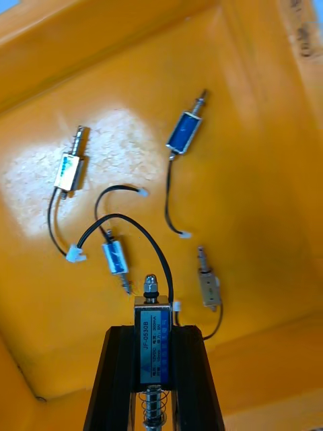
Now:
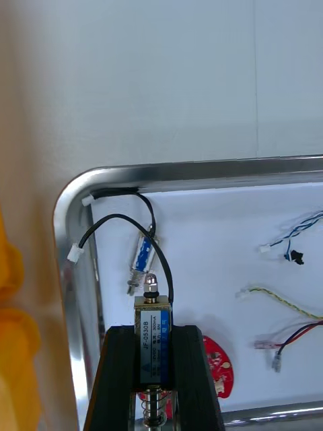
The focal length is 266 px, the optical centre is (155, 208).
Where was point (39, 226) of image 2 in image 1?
out of view
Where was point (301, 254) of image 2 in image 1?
out of view
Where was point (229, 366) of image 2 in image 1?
out of view
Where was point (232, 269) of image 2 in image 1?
out of view
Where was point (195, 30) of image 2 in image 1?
out of view
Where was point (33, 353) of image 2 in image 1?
out of view
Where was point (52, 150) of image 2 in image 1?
out of view
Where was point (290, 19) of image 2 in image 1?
out of view
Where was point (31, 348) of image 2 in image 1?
out of view
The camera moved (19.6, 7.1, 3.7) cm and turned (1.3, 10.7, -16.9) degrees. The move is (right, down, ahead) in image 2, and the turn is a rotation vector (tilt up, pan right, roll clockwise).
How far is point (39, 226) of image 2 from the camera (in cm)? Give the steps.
Match in image 1: out of view, so can't triangulate
Depth by eye ≈ 21.1 cm
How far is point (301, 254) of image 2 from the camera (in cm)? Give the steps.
Match in image 1: out of view, so can't triangulate
Depth by eye ≈ 22.5 cm
